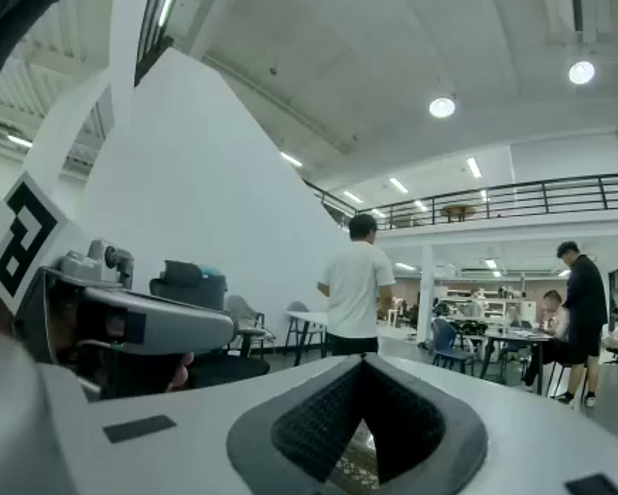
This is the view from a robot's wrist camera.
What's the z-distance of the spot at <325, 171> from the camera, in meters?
7.91

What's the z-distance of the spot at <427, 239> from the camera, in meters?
4.31

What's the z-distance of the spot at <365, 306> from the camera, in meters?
1.29

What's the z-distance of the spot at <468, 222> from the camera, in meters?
3.56

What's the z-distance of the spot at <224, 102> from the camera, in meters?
2.57

